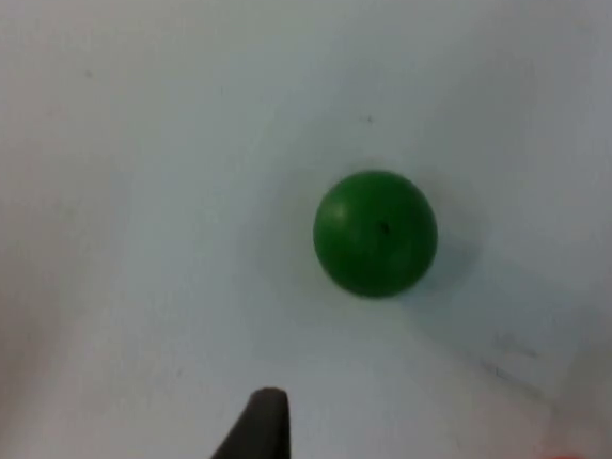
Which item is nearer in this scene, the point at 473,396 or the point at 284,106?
the point at 473,396

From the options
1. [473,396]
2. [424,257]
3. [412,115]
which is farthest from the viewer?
[412,115]

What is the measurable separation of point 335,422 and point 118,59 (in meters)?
0.17

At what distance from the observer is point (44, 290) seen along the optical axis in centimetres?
25.0

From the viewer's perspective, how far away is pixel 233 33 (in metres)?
0.27

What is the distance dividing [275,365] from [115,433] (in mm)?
63

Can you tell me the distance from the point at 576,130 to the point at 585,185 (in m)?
0.02

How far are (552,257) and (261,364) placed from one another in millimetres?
119

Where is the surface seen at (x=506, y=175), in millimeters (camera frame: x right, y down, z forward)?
(79, -21, 258)

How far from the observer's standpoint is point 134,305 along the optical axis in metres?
0.25

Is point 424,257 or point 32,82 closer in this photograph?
point 424,257

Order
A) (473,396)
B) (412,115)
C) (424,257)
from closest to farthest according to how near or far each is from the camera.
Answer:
1. (424,257)
2. (473,396)
3. (412,115)

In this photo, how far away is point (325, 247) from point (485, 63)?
10.9 cm

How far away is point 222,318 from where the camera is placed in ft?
0.81

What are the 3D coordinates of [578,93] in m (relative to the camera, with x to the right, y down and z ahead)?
(0.109, -0.054, 0.264)

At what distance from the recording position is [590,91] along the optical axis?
0.26 metres

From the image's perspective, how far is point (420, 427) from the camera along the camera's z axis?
23.8 cm

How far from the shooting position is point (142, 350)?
0.804 feet

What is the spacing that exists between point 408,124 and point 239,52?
0.07 m

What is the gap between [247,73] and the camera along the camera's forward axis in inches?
10.57

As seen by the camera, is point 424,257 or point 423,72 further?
point 423,72

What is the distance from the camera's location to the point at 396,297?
0.815 ft

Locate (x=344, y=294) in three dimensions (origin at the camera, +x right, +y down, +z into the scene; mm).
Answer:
(15, 25, 249)
